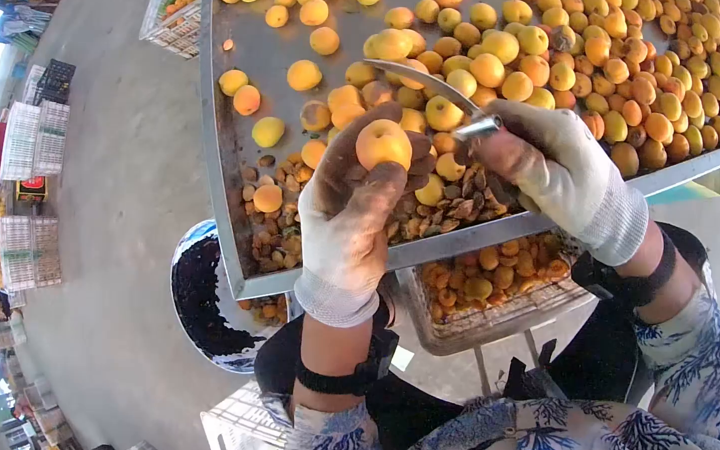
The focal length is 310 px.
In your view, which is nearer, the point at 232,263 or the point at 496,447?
the point at 496,447

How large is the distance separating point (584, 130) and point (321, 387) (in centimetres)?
28.4

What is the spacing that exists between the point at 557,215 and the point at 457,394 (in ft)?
2.59

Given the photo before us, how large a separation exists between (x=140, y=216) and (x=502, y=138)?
133.0 cm

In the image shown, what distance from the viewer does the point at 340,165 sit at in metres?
0.21

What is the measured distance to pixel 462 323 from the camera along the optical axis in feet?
1.89

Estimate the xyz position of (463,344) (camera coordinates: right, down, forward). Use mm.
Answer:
(180, 211, 491)

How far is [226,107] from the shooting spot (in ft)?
1.40

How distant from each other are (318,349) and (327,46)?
381 millimetres

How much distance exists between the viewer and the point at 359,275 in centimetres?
20.7

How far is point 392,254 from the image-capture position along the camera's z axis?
340 mm

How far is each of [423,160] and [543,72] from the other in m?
0.21

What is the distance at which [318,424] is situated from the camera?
0.811 feet

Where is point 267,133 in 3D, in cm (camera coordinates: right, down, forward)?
(-12.9, -12.6, 39.9)

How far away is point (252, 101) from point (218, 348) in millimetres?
512

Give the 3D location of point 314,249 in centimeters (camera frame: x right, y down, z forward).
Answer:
(-3.1, 1.7, 21.1)

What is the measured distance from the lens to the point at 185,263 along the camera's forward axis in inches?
22.91

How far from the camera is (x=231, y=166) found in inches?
16.31

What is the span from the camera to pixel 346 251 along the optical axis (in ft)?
0.63
